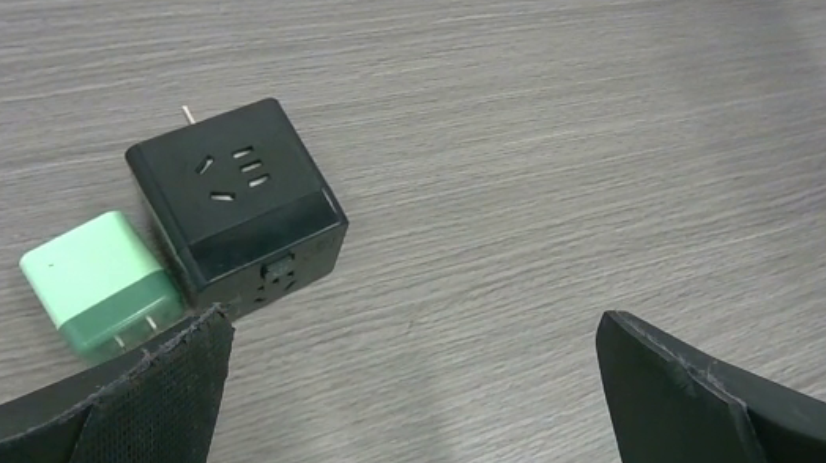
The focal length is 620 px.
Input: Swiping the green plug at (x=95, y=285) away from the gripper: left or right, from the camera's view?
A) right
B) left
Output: B
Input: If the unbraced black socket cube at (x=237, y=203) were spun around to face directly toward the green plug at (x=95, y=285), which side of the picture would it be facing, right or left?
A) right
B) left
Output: B
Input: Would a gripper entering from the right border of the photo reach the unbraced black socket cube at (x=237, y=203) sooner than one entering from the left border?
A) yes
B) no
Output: B
